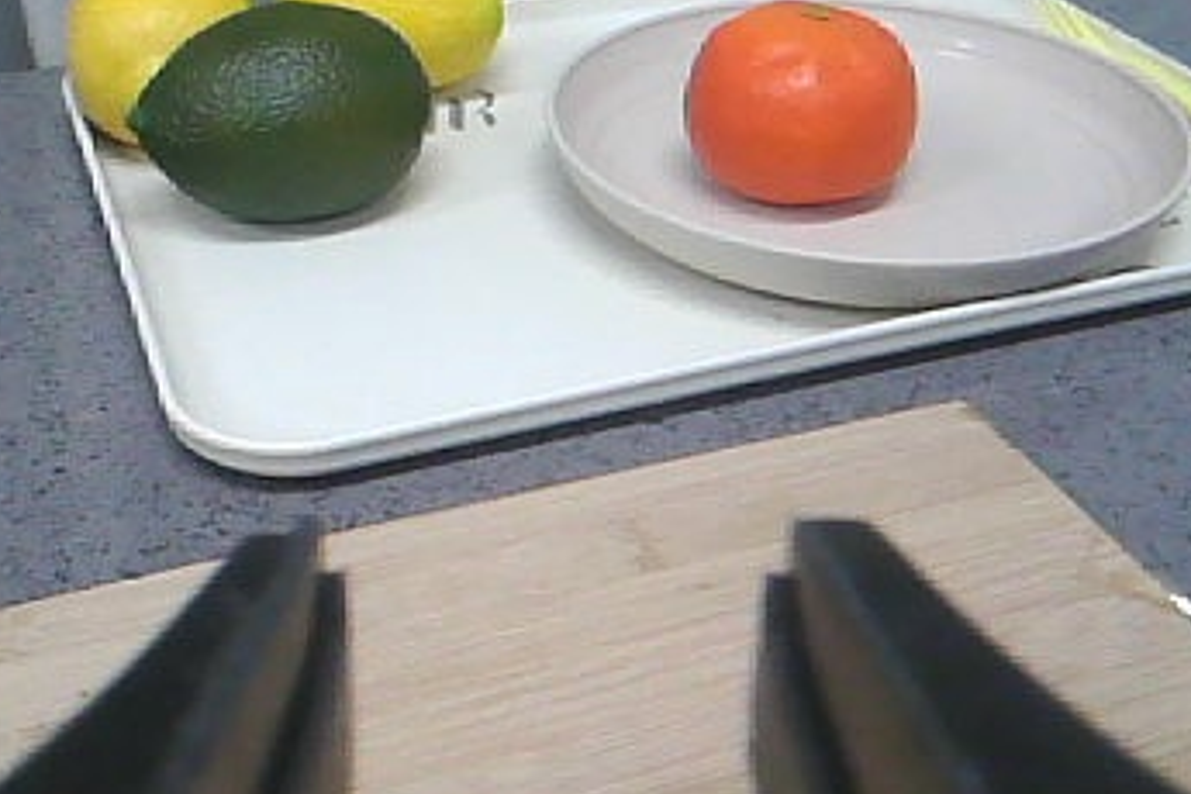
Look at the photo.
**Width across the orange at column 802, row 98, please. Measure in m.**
About 0.069 metres

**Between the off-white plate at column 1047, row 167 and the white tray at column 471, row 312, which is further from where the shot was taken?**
The off-white plate

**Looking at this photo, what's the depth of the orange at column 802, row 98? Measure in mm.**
About 486 millimetres

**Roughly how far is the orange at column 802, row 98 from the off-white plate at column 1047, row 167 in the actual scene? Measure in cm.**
About 11.6 centimetres

